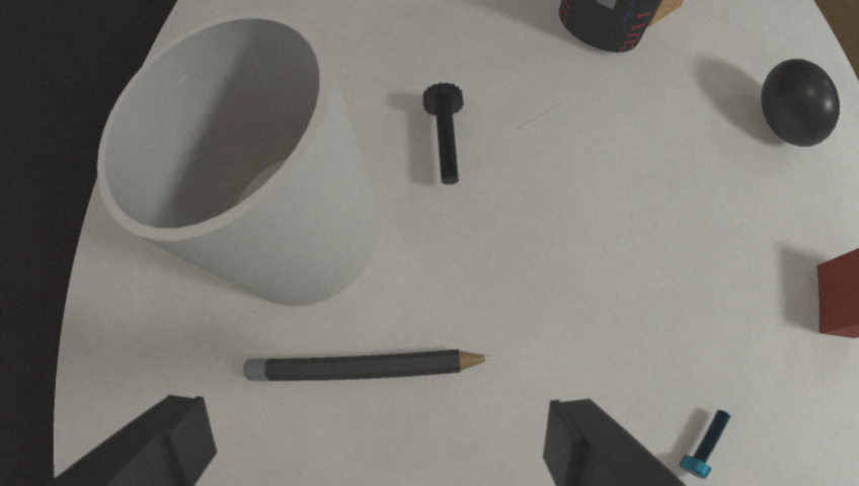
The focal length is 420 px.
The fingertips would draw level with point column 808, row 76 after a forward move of 0.078 meters.
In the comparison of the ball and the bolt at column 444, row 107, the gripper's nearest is the bolt.
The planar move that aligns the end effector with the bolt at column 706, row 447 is 0.133 meters to the right and 0.054 meters down.
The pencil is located 0.076 meters from the end effector's fingertips.
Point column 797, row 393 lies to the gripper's right.
